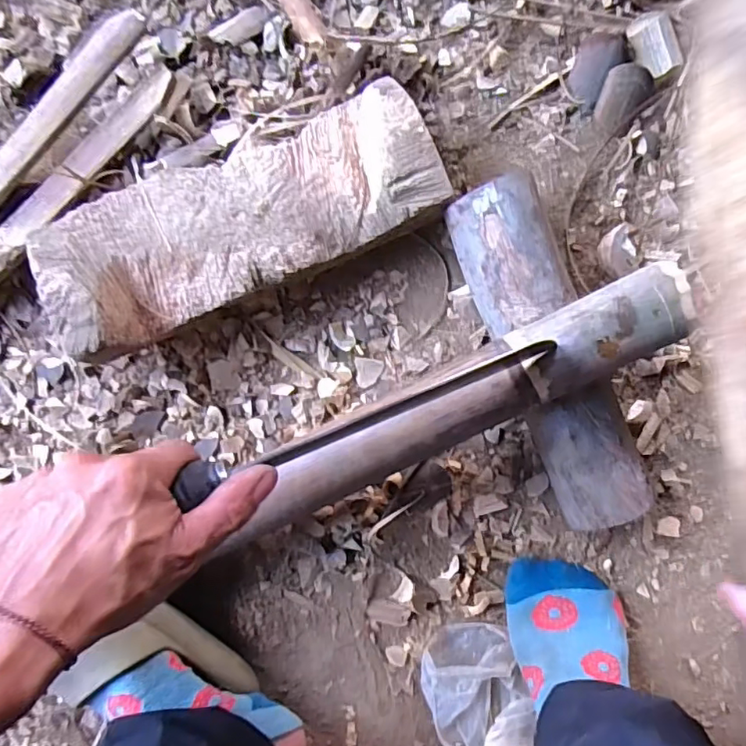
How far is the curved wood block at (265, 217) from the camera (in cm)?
41.5
